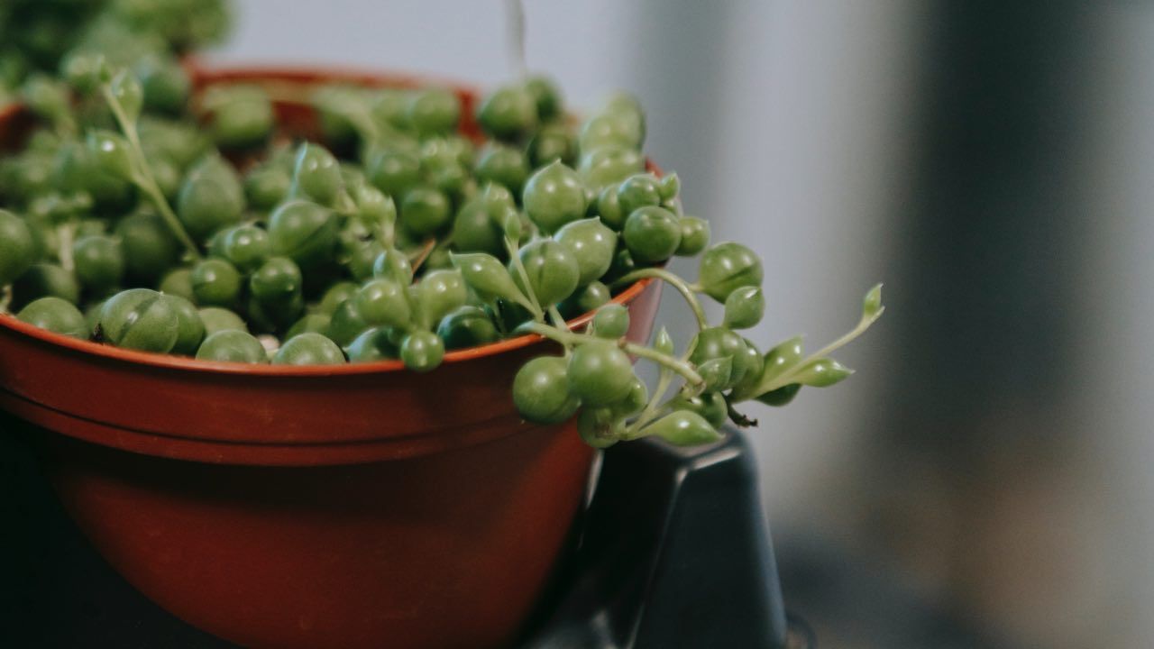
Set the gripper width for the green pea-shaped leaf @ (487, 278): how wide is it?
0.2 in
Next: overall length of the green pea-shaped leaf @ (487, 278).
0.5 in
